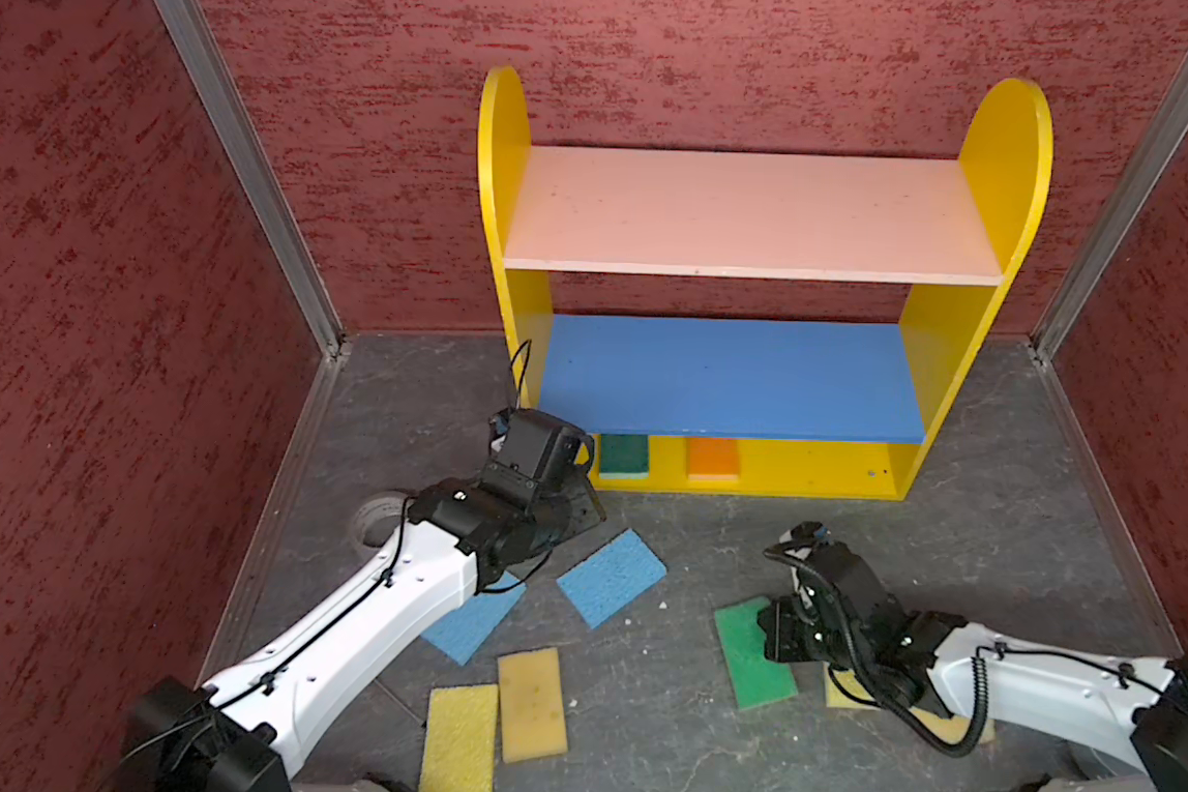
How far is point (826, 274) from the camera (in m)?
0.737
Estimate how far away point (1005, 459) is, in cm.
109.9
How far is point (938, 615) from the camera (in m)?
0.668
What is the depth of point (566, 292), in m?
1.199
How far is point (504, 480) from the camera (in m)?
0.631
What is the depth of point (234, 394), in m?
0.993
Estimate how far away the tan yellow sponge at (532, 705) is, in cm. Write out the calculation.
Actual span ≈ 11.6 cm
Endpoints: (528, 651), (536, 759)
Span in the image = √((536 - 528)² + (759 - 651)²) = 108 px
Focal length ≈ 750 px
Distance = focal length · actual span / span in the image = 750 · 11.6 / 108 = 80.6 cm
